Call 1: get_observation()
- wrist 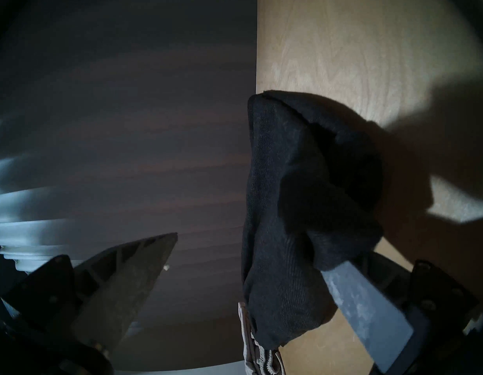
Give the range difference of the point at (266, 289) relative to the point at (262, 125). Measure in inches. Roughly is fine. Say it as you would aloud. two inches
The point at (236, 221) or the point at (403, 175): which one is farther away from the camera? the point at (236, 221)
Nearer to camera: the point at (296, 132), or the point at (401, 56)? the point at (401, 56)
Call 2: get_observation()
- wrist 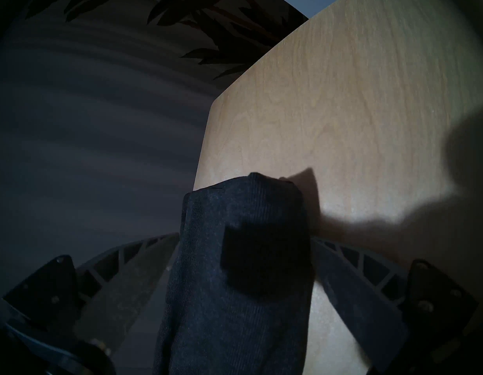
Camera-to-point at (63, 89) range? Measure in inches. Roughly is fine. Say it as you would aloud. twenty-three inches
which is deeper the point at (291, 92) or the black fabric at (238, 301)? the point at (291, 92)
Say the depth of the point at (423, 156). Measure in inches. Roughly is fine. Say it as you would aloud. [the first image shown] three inches
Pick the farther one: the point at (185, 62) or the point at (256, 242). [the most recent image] the point at (185, 62)
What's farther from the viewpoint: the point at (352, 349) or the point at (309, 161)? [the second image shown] the point at (309, 161)
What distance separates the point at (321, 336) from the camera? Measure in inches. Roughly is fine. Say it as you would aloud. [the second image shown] four inches
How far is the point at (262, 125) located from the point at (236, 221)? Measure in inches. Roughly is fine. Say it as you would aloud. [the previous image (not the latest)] forty-two inches
